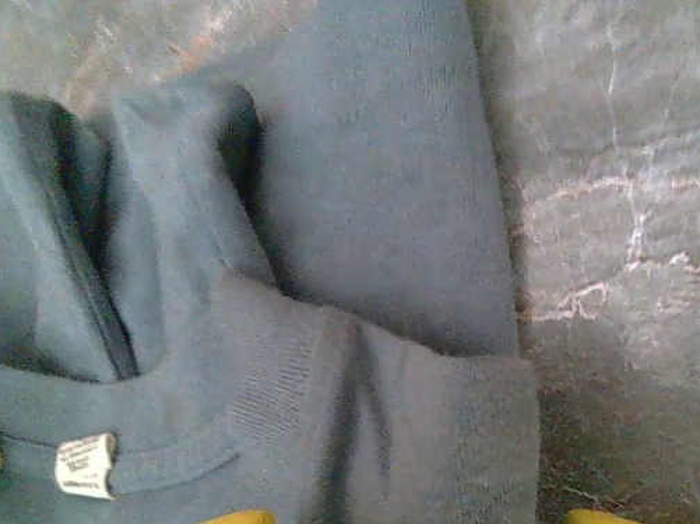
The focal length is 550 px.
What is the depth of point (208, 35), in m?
0.148
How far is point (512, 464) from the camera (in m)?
0.085
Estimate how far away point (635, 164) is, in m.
0.094
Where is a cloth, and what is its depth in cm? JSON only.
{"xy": [242, 273], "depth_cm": 12.0}
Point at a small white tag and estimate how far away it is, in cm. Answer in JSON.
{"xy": [84, 460], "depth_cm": 15.5}
